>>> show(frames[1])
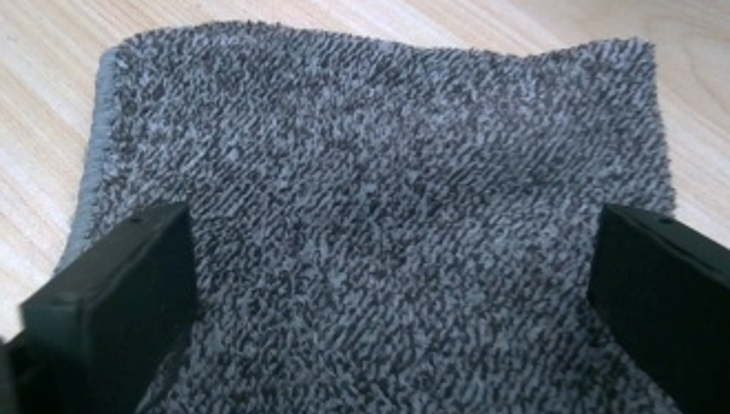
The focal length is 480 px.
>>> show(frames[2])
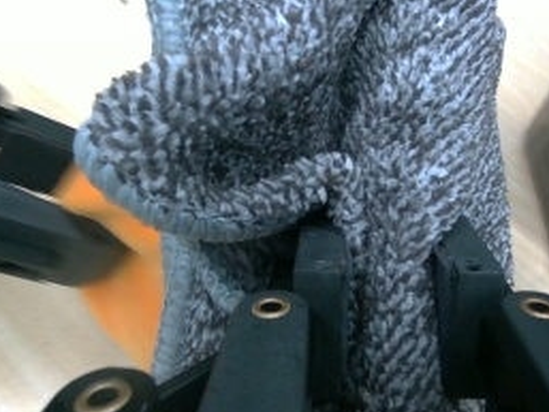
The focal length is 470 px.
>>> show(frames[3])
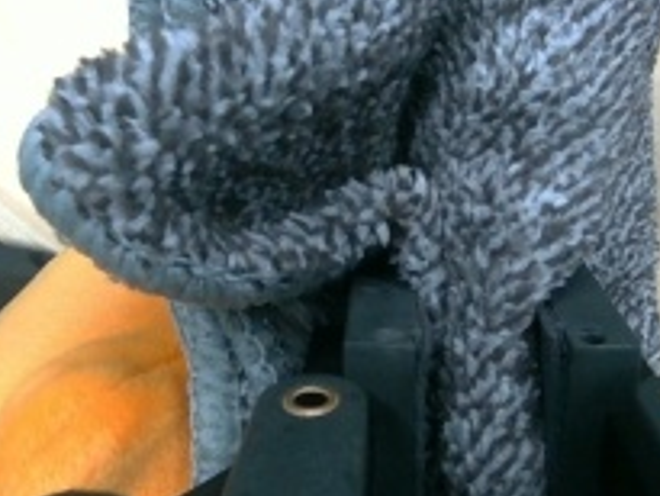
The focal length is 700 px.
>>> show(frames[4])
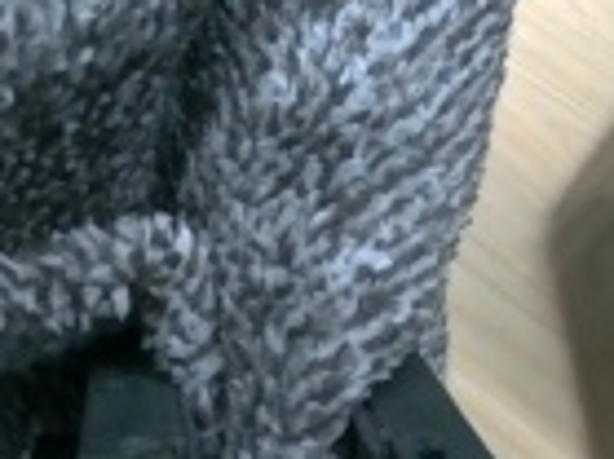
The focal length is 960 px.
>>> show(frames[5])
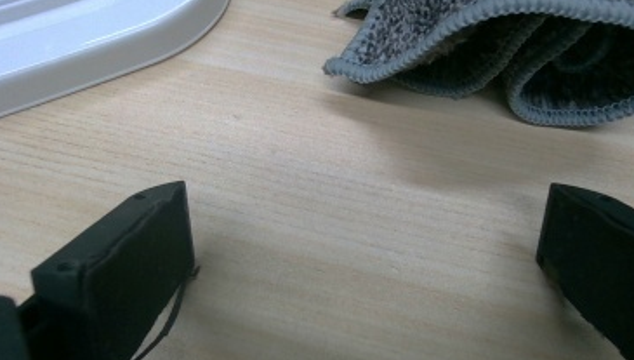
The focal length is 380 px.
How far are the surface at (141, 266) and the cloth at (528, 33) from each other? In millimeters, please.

Just about 105 millimetres.

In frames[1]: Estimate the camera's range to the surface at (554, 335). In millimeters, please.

Depth: 94 millimetres.

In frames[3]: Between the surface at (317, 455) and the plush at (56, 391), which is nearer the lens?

The surface at (317, 455), by the look of it.

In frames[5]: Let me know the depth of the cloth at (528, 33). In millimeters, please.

Looks like 96 millimetres.

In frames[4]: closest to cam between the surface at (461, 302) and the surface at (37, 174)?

The surface at (37, 174), I think.

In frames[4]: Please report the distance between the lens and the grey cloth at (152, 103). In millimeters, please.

Approximately 88 millimetres.

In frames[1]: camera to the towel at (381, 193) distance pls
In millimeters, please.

The depth is 103 millimetres.

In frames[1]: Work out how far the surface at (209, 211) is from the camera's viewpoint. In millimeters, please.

The depth is 102 millimetres.

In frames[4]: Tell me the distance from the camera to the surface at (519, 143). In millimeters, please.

308 millimetres or so.

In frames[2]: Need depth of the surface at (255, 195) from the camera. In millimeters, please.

It's roughly 84 millimetres from the lens.

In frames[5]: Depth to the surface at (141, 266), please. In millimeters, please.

Its depth is about 64 millimetres.

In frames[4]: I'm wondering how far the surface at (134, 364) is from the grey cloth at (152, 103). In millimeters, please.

Roughly 24 millimetres.

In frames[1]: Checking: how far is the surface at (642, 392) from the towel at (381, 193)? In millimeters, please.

I get 62 millimetres.

